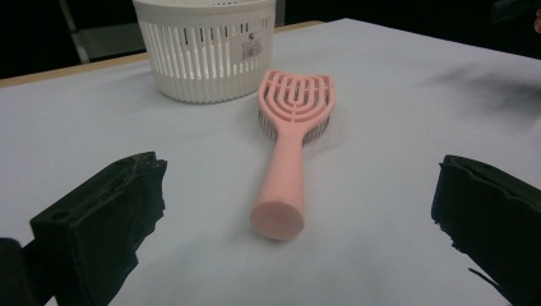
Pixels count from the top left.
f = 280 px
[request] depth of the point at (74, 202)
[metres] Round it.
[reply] 0.06 m.
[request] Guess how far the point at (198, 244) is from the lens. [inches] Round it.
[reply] 7 in.
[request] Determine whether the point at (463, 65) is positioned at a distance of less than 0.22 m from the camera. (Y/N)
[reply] N.
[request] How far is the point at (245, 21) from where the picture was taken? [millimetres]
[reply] 278 mm.
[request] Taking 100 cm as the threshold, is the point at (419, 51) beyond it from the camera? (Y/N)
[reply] N.
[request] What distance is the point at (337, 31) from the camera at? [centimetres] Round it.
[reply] 60 cm.
